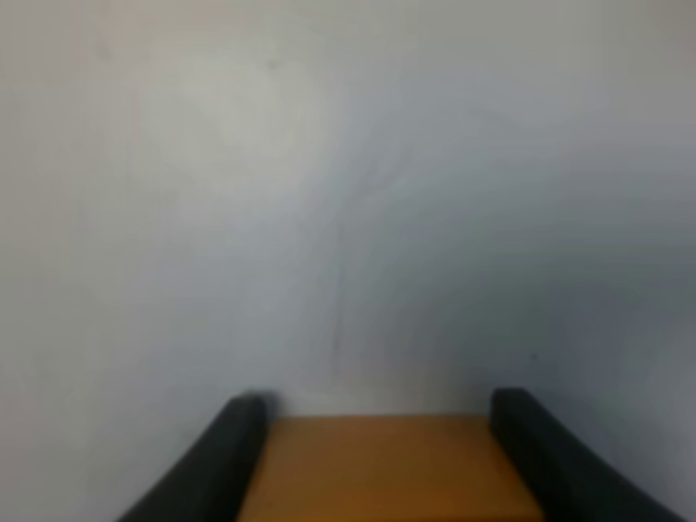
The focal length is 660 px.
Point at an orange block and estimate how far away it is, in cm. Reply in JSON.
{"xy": [327, 468], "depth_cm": 11.3}
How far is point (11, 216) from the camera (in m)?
0.117
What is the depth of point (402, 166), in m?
0.122
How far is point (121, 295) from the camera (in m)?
0.123
